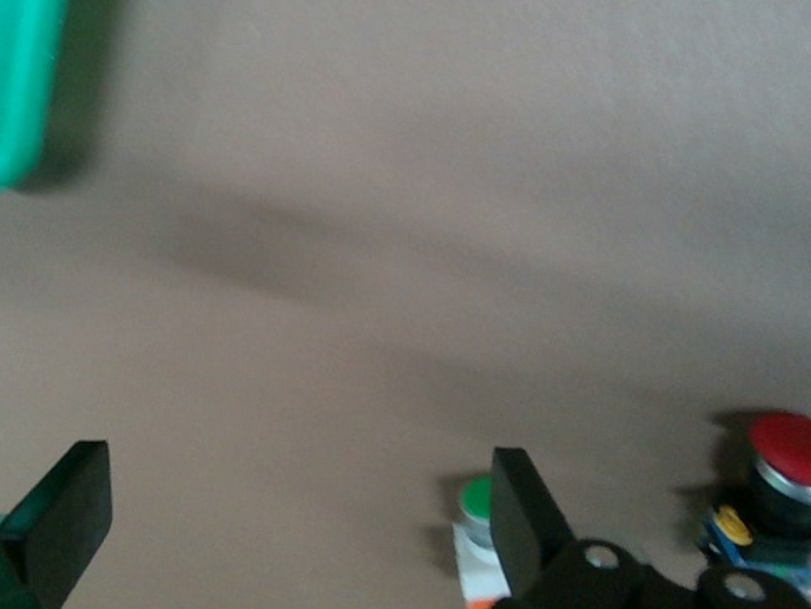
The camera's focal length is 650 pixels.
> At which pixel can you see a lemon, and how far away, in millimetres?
There isn't a lemon in this view.
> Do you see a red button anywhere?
Yes.
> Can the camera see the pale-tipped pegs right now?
No.
